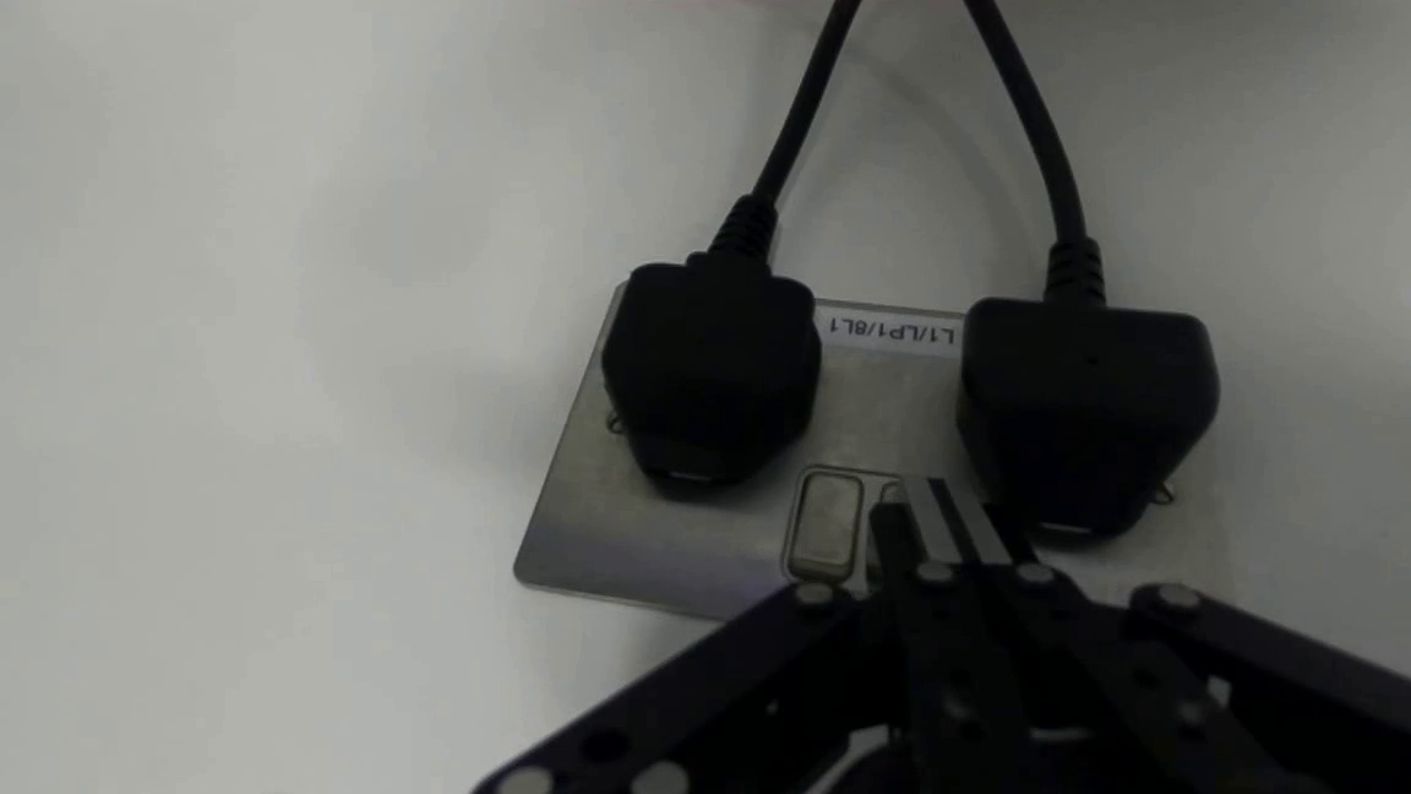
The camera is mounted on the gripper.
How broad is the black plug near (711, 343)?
Around 49 millimetres.
